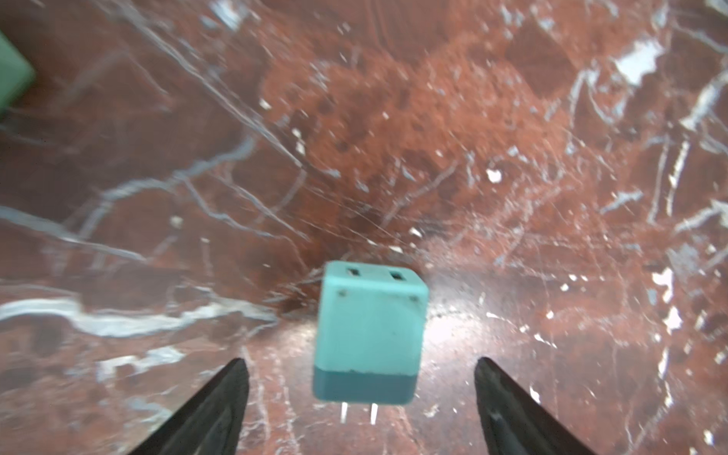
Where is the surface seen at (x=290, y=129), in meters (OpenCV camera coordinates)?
(-0.030, -0.038, 0.106)

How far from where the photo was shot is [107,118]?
0.325 ft

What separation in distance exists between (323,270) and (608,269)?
141 millimetres

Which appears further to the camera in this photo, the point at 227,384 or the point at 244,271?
the point at 244,271

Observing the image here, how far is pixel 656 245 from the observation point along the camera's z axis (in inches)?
5.16

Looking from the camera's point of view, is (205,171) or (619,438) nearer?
(205,171)

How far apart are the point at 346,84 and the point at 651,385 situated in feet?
0.718

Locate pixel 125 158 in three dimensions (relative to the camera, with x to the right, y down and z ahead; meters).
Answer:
(-0.095, -0.026, 0.102)

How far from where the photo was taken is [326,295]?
0.094 m

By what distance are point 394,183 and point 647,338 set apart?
15.9 cm

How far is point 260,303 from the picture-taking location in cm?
11.7

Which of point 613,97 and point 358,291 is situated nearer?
point 358,291

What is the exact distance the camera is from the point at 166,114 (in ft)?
0.331

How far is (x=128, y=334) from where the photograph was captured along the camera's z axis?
0.113 meters

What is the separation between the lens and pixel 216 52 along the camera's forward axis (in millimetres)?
99

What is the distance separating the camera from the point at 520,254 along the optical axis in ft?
0.410

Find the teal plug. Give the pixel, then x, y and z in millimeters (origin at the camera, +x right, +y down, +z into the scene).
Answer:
[369, 336], at (2, 38, 98)
